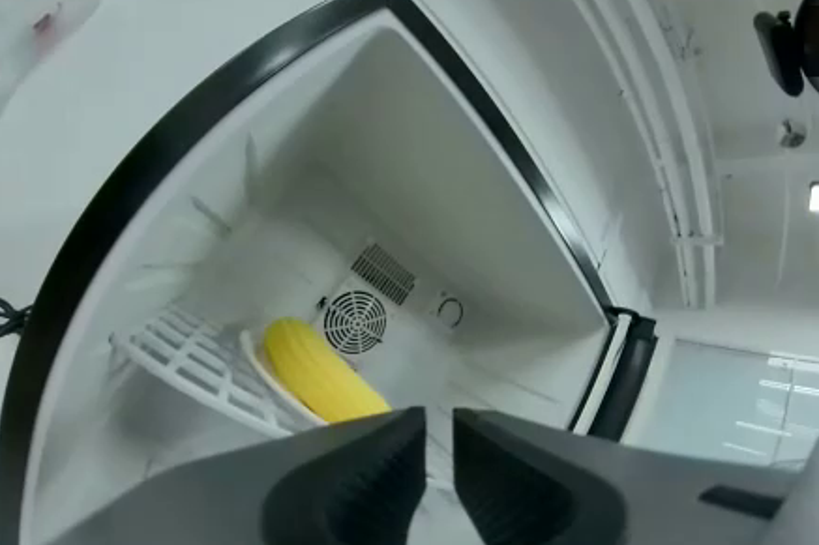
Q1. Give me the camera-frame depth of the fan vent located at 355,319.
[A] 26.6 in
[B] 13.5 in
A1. [B]

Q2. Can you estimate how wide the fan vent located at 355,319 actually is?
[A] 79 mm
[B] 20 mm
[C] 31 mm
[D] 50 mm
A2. [A]

